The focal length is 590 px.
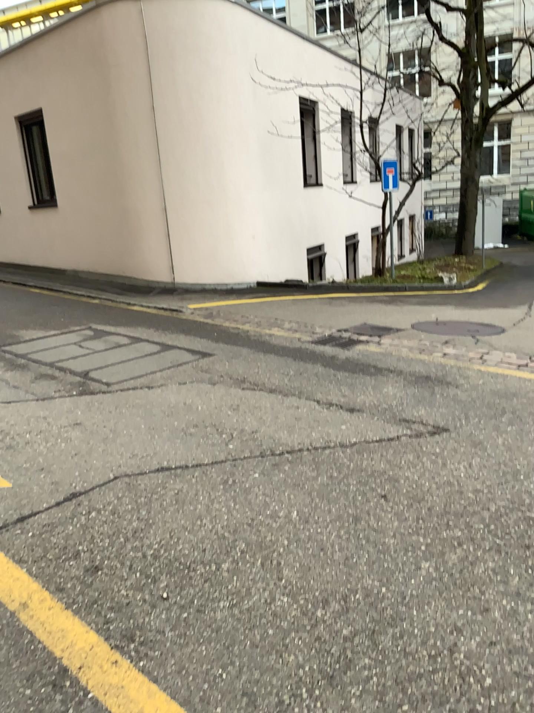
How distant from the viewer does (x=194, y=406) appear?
13.9ft

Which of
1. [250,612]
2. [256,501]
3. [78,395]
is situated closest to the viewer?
[250,612]

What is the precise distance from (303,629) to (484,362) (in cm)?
348

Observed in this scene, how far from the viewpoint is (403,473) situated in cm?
320

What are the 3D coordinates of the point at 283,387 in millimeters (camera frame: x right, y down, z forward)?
(138, 296, 4582)

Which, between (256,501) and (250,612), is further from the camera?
(256,501)

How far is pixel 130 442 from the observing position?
370cm

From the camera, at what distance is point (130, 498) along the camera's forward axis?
303 cm

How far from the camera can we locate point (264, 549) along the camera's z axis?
2561mm

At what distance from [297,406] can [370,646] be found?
2.28m

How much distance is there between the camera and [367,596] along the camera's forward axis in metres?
2.24

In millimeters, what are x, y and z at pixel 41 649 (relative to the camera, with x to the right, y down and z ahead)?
(-765, 1023, 2027)

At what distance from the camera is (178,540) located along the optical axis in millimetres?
2645

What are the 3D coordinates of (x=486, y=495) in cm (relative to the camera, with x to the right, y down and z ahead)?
(109, 72, 293)

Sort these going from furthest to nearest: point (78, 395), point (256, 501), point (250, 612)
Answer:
point (78, 395), point (256, 501), point (250, 612)

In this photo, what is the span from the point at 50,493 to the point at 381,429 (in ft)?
6.56

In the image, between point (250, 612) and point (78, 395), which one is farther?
point (78, 395)

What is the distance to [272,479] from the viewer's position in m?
3.18

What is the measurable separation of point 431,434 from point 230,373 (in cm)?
184

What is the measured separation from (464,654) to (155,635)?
41.2 inches

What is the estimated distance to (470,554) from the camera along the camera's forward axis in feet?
8.09

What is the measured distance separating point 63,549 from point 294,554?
1017 mm
